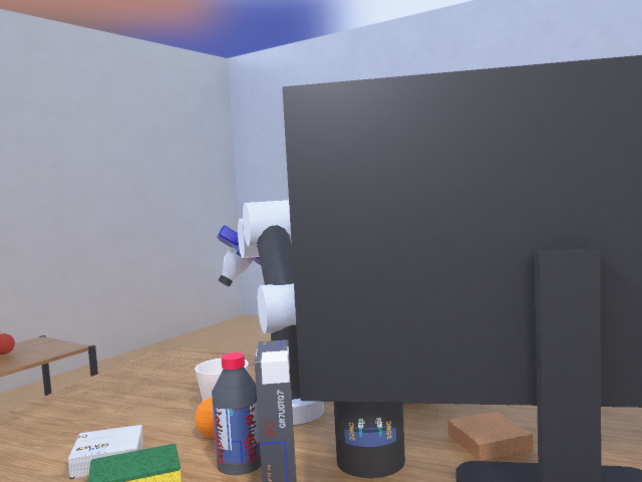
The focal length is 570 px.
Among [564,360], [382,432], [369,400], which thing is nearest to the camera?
[564,360]

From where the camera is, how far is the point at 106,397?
1017 mm

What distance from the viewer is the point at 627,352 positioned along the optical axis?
56.9 cm

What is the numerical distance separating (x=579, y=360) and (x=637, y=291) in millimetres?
91

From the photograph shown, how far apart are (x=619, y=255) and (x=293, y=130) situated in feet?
1.164

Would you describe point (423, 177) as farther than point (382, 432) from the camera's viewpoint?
No

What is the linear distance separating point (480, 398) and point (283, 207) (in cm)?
46.3

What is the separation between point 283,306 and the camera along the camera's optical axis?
83.9cm

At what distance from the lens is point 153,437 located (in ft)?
2.748

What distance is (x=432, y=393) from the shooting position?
610 millimetres

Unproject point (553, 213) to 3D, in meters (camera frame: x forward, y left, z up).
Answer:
(0.568, -0.233, 0.028)

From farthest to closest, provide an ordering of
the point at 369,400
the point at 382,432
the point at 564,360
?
1. the point at 382,432
2. the point at 369,400
3. the point at 564,360

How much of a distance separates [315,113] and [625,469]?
541mm

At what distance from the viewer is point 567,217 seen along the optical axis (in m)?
0.566

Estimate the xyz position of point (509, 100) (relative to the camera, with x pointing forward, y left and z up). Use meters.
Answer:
(0.564, -0.188, 0.140)

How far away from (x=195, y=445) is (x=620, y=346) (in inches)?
22.24

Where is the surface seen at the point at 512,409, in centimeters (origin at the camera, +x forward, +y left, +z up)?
(86.9, -29.4, -25.8)

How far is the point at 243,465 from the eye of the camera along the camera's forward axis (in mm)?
713

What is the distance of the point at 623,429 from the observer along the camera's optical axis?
78.2 centimetres

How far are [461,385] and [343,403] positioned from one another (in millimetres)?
158

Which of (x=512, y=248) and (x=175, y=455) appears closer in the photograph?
(x=512, y=248)

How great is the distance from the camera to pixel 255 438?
28.40 inches
